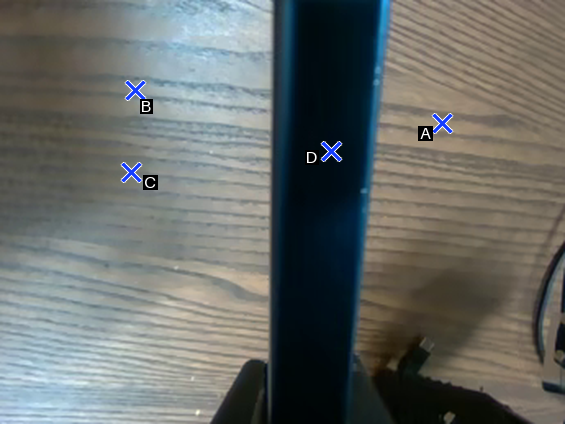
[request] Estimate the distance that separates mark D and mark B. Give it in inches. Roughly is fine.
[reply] About 7 inches
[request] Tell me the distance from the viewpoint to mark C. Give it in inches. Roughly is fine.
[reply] About 9 inches
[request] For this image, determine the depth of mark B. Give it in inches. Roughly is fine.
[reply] About 9 inches
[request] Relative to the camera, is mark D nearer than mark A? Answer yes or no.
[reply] Yes
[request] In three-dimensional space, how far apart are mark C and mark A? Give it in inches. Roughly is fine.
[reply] About 7 inches
